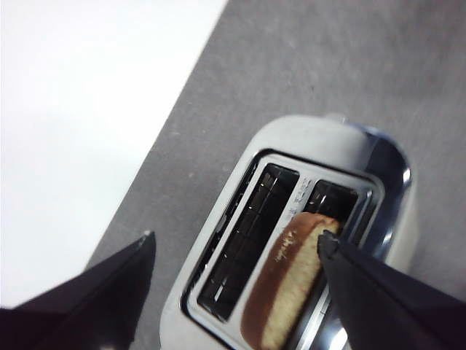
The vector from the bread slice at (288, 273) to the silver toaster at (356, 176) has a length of 9.5 cm.
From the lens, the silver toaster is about 26.7 cm away.
